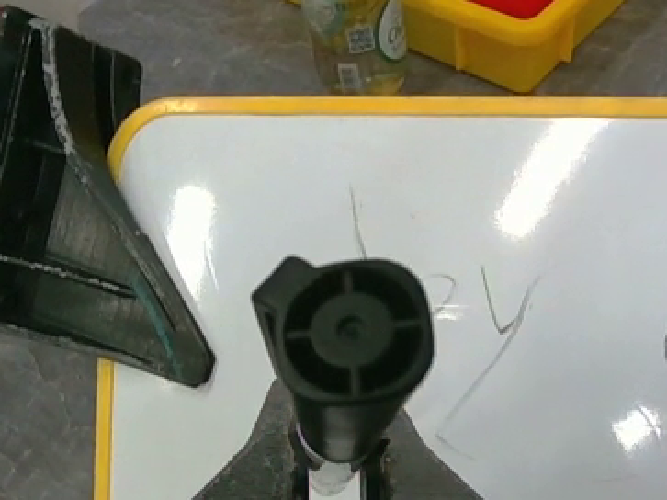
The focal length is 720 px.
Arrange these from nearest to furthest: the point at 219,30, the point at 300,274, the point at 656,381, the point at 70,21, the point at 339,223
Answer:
1. the point at 300,274
2. the point at 656,381
3. the point at 339,223
4. the point at 70,21
5. the point at 219,30

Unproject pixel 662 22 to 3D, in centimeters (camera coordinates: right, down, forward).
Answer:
(23.7, -16.3, 52.4)

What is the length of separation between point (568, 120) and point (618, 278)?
4.8 centimetres

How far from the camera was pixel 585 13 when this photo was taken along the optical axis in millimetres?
496

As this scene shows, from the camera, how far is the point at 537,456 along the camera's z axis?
20.8 cm

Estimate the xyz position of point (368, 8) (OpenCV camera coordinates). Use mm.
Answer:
(22, -150, 461)

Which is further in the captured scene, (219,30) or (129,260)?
(219,30)

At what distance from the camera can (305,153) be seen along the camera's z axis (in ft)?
0.762

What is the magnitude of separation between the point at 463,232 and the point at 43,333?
141 millimetres

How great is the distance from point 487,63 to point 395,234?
1.025 feet

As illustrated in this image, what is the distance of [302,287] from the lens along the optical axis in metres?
0.064

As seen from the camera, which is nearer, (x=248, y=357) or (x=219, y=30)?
(x=248, y=357)

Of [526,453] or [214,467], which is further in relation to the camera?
[214,467]

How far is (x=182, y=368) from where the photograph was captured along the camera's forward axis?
0.233 metres

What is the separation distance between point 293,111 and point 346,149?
2.2 cm

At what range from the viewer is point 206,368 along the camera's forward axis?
23.6cm

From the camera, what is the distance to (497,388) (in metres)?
0.212

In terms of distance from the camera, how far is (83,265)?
24.2 cm

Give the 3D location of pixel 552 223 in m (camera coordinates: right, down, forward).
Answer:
(0.064, -0.008, 0.210)

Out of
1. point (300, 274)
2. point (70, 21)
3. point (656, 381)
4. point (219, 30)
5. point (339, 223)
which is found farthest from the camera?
point (219, 30)

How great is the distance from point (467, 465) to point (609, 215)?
0.279 feet

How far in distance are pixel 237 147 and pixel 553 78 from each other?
1.103 ft

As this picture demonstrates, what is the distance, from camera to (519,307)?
8.33 inches
